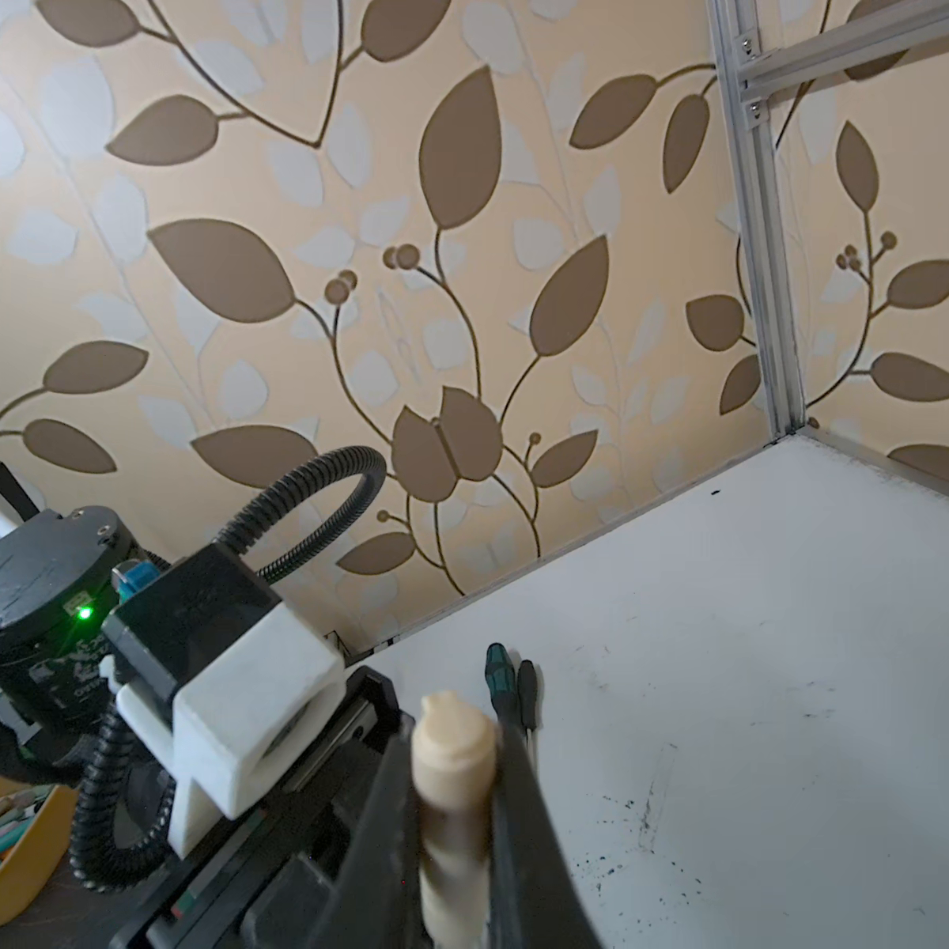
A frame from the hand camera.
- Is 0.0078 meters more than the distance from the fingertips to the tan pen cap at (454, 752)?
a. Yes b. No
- b. No
